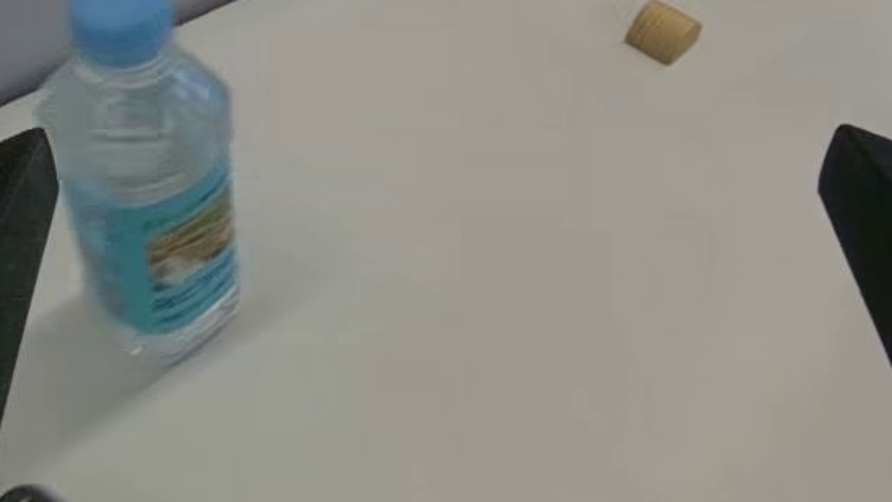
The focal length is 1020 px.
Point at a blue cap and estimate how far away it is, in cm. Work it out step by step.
Pixel: (117, 5)
Opposite edges: (70, 16), (172, 16)
Size in pixels = 172 - 70 = 102 px
True size ≈ 3.1 cm
Depth = focal length · true size / size in pixels = 1020 · 3.1 / 102 = 31.0 cm
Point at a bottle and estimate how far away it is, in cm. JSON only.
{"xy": [139, 119], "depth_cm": 33.3}
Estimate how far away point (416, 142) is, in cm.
52.6
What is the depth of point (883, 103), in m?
0.57
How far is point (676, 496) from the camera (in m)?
0.41
